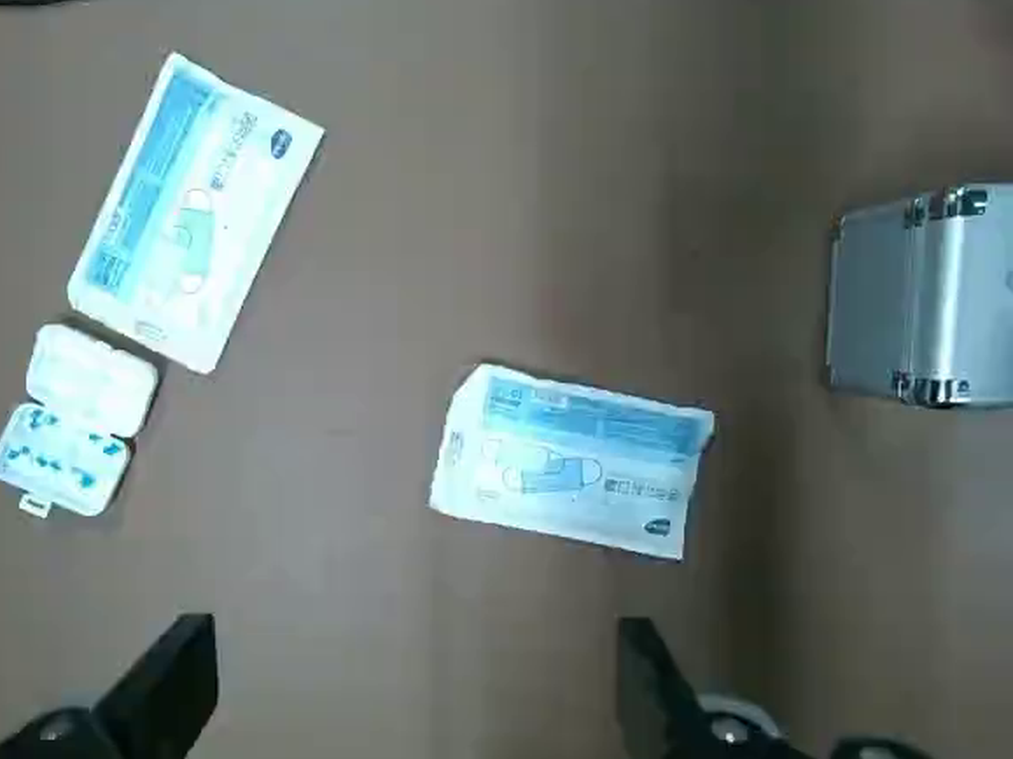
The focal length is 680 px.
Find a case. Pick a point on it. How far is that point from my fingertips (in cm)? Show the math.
Where the fingertips would meet: pixel (420, 626), depth ≈ 15.6 cm
Case: pixel (62, 450), depth ≈ 62.5 cm
Forward = object depth - fingertip depth = 62.5 - 15.6 = 46.9 cm
Right of the fingertips ≈ -35.7 cm
Down from the fingertips ≈ -1.0 cm
Distance = √(forward² + right² + down²) = √(46.9² + (-35.7)² + (-1.0)²) = 58.9 cm
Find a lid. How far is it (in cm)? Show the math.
Position in the image: (93, 383)
Edge pixels: (31, 356), (147, 407)
Size in the image = √((147 - 31)² + (407 - 356)²) = 127 px
Real size ≈ 11.4 cm
Depth = focal length × real size / size in the image = 680 × 11.4 / 127 = 61.0 cm
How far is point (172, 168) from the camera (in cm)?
59.6
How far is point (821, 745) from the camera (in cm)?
67.7
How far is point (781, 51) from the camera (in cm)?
59.6
